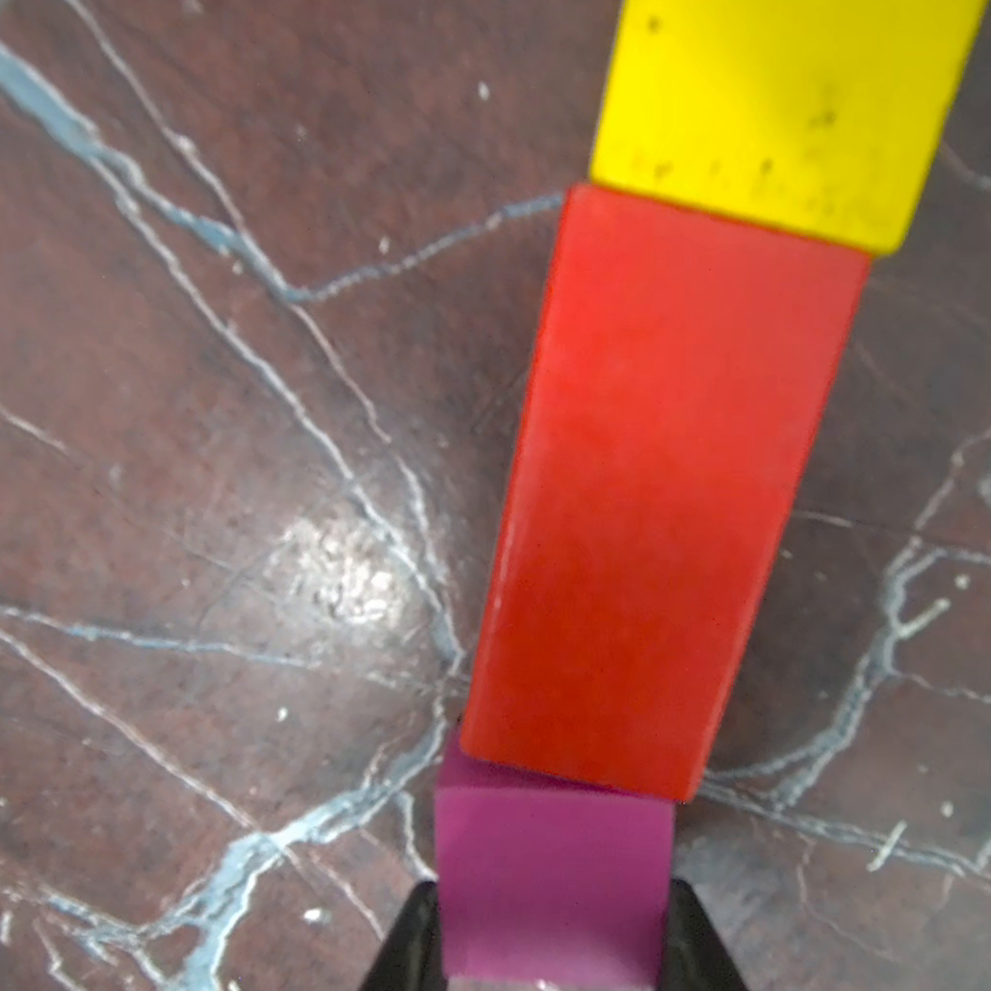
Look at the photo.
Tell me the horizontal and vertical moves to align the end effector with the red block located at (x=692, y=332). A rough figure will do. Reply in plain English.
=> Needs 1 inch to the right and 3 inches up to point at the red block located at (x=692, y=332).
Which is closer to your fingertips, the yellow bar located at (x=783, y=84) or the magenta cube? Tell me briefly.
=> Nearer: the magenta cube
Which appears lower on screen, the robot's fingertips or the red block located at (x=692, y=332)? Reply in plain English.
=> In the photo, the robot's fingertips appear lower than the red block located at (x=692, y=332).
